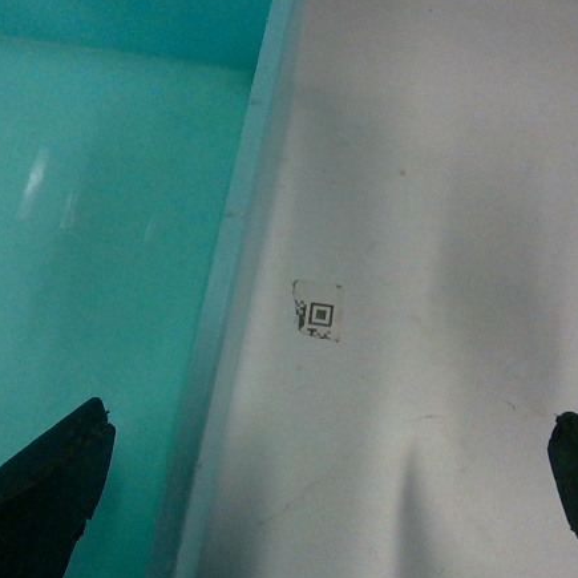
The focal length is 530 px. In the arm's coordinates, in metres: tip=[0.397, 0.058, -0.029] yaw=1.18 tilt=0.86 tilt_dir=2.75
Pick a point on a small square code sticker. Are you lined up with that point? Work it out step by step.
Small square code sticker: pixel (318, 315)
Where the gripper would land if it went straight down: (313, 443)
Offset right in the picture: about 0.002 m
Offset up in the picture: about 0.042 m
Picture right, in the arm's axes = (cos(yaw), sin(yaw)) = (cos(1.18), sin(1.18)) = (0.381, 0.925)
Picture up, in the arm's axes = (-sin(yaw), cos(yaw)) = (-0.925, 0.381)
Move = offset right * picture right + offset up * picture up = 0.002 * (0.381, 0.925) + 0.042 * (-0.925, 0.381) = (-0.038, 0.018) m
New position = tip + move = (0.397, 0.058) + (-0.038, 0.018) = (0.359, 0.076) m
Distance to move = sqrt((-0.038)^2 + 0.018^2) = 0.042 m
Lined up (within 0.02 m)? 0.042 >= 0.02, so no
